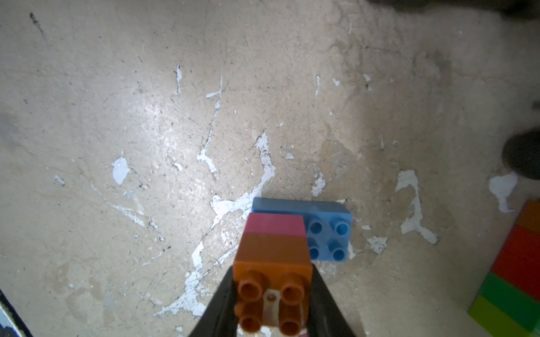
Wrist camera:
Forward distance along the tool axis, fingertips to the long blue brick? 1.2 in
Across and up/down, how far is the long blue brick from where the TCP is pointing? right: 1.4 in; up: 0.4 in
